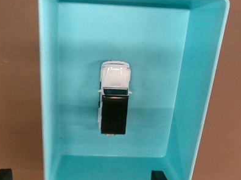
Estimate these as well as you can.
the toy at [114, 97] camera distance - 38cm
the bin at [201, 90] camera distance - 36cm
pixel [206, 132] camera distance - 49cm
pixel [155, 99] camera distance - 45cm
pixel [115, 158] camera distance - 48cm
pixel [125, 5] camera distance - 39cm
